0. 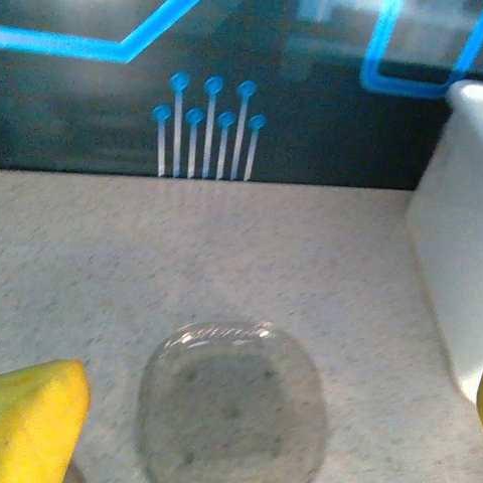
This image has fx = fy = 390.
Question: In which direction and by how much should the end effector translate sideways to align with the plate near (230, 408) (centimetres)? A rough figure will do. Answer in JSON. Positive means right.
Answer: {"right_cm": -4}

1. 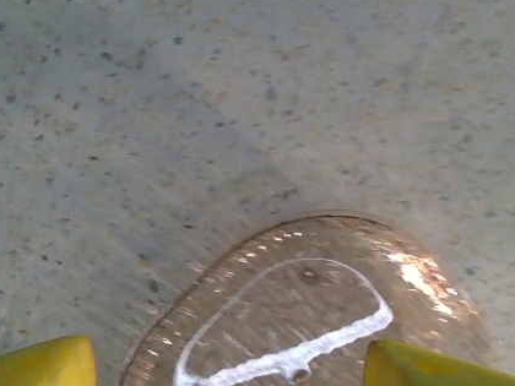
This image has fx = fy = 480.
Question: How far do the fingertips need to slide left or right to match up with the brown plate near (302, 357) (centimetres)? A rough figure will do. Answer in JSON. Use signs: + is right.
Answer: {"right_cm": 3}

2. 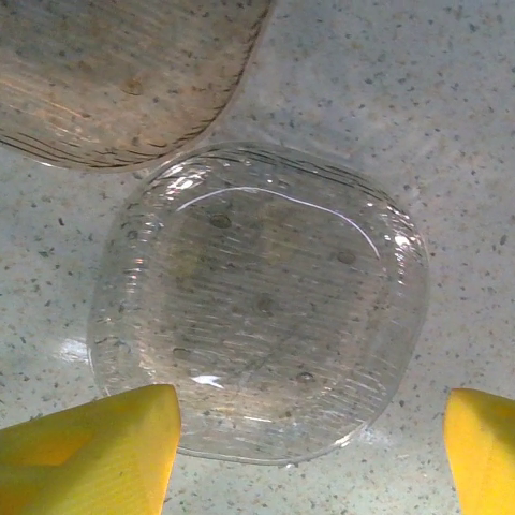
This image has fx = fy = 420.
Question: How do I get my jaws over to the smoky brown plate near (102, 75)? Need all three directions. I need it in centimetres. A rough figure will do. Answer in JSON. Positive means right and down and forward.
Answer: {"right_cm": -8, "down_cm": -6, "forward_cm": 11}

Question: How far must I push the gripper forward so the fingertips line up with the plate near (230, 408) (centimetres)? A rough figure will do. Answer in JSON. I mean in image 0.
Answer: {"answer_cm": 15}

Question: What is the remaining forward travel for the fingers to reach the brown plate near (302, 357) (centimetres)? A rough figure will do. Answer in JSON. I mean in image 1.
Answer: {"answer_cm": 8}

